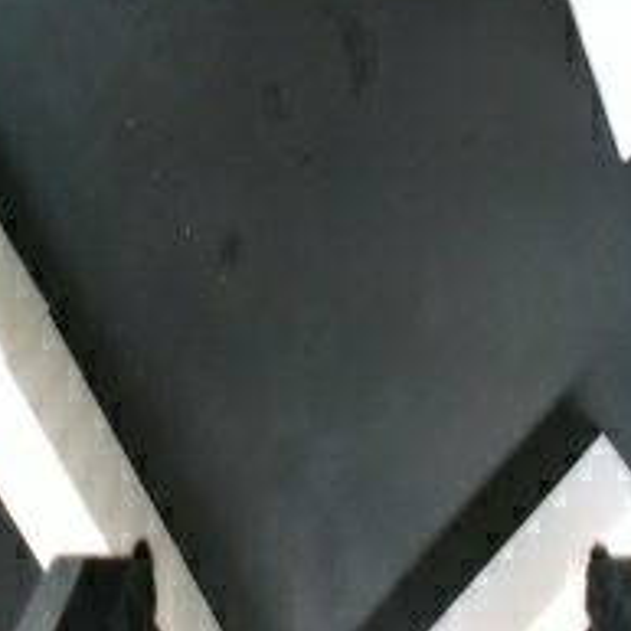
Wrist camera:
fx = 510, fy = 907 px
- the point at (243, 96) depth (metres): 0.179
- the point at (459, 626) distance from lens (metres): 0.207
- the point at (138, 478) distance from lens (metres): 0.201
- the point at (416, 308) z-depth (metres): 0.192
